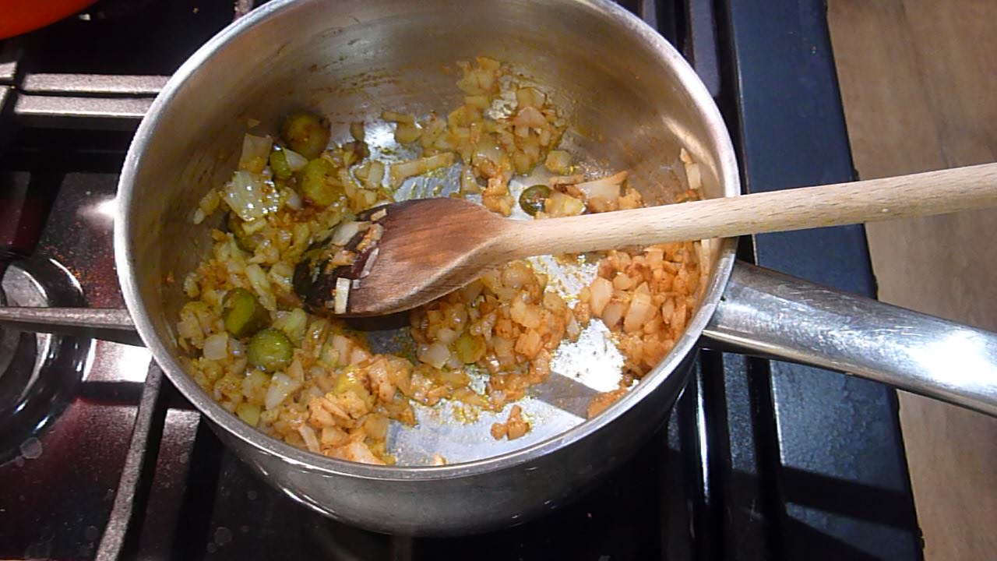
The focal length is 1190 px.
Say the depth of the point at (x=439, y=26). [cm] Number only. 37.0
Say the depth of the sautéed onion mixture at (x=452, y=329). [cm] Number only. 36.1
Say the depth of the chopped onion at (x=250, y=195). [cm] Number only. 37.3
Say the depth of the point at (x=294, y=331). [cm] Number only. 36.0
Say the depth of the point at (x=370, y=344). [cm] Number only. 36.6
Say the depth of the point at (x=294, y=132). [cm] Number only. 37.7
